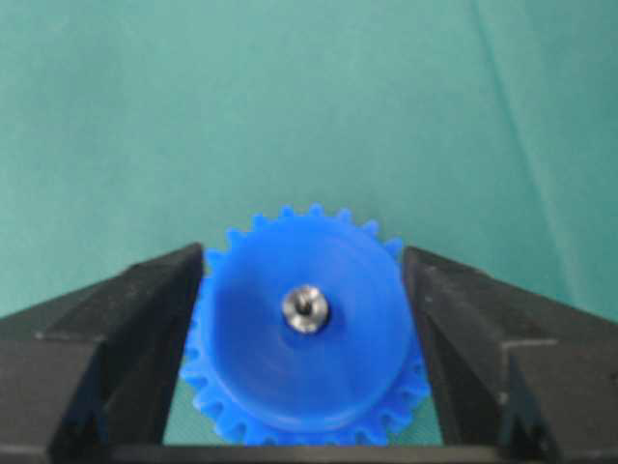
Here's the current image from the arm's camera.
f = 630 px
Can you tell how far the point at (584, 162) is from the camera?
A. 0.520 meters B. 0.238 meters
B
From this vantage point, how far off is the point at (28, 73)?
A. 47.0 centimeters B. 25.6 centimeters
B
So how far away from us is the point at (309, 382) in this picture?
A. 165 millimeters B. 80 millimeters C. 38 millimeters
A
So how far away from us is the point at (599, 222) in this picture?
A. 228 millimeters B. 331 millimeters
A
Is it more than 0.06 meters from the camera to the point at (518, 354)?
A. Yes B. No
A
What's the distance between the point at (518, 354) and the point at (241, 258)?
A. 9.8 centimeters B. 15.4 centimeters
A
